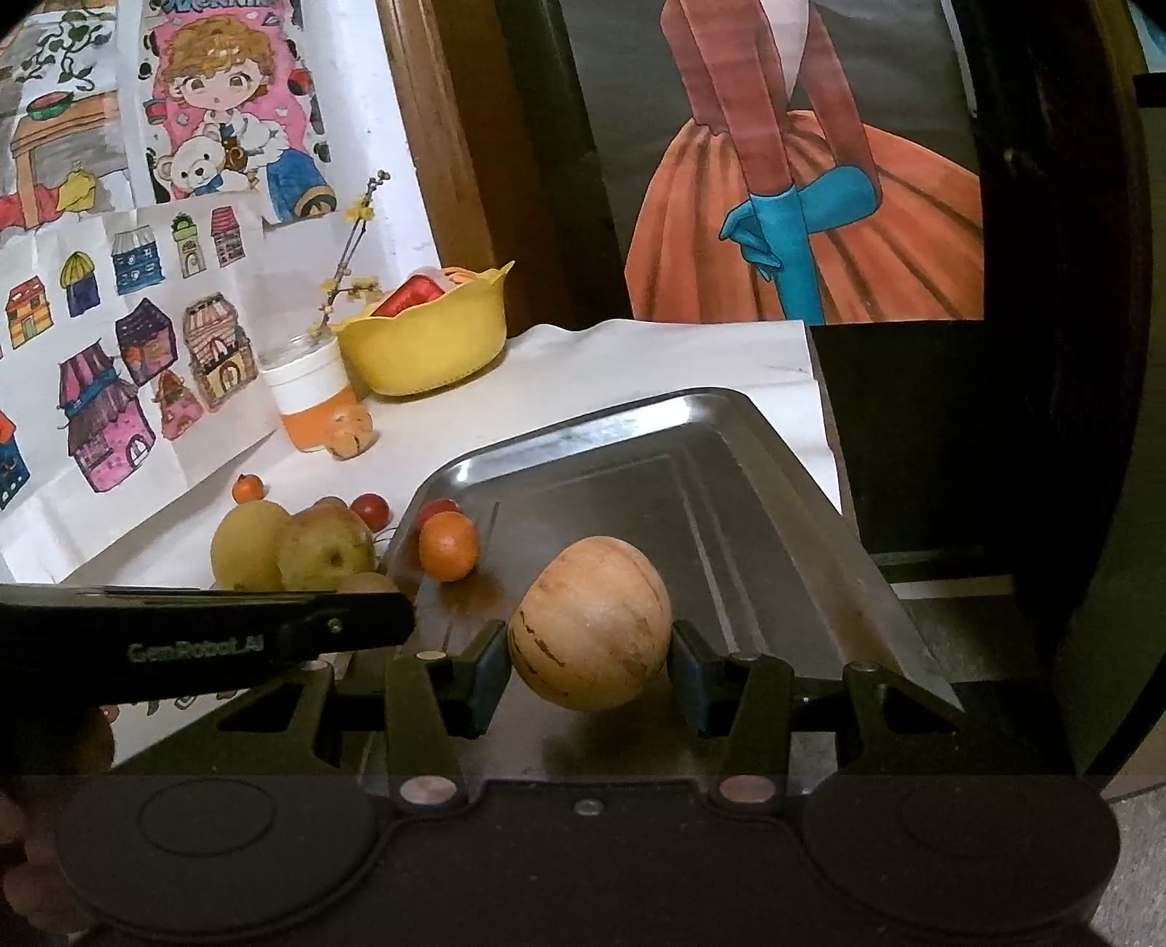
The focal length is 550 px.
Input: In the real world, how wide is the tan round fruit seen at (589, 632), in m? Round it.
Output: 0.04 metres or so.
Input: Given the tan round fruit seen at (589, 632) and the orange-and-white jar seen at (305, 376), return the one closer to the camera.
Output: The tan round fruit is closer to the camera.
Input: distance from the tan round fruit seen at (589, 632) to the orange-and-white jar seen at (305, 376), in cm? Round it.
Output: Around 43 centimetres.
